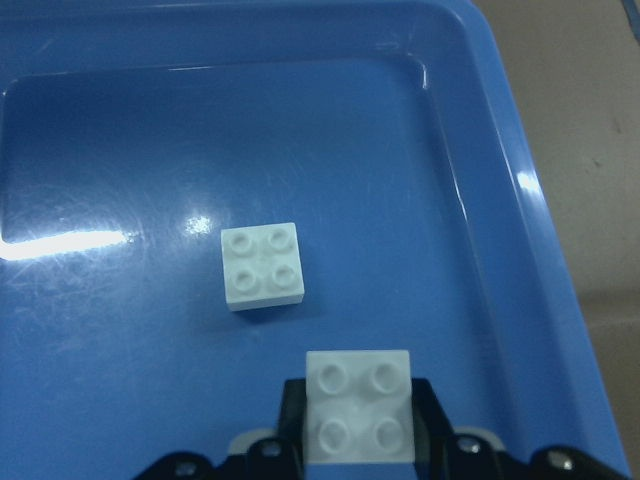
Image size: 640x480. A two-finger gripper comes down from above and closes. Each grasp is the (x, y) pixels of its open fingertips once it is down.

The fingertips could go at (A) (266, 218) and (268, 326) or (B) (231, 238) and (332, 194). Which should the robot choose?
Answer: A

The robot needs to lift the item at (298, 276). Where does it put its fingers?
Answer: [[200, 277], [322, 263]]

